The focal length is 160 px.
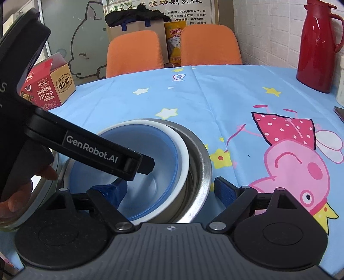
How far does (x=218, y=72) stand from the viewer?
0.422 m

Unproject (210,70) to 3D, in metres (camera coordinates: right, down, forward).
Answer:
(0.112, -0.203, 0.435)

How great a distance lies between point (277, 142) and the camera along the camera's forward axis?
18.9 centimetres

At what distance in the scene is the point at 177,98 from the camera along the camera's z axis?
0.318m

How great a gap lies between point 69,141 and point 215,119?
21.0 centimetres

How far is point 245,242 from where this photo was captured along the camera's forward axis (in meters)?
0.044

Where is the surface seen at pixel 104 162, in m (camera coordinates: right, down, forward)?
(-0.046, 0.015, 0.103)

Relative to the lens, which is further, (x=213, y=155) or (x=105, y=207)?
(x=213, y=155)

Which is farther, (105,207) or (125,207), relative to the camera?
(125,207)

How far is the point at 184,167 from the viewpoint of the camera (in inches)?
4.15

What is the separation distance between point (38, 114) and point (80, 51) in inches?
65.76

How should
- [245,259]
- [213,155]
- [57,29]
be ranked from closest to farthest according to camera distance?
1. [245,259]
2. [213,155]
3. [57,29]

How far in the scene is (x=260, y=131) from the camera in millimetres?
211

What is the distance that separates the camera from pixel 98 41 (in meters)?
1.190

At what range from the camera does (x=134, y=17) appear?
0.898 metres

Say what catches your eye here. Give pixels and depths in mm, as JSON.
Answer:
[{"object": "red cracker box", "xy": [47, 86], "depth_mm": 353}]

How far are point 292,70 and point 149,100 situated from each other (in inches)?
21.42

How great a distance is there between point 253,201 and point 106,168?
0.097 metres
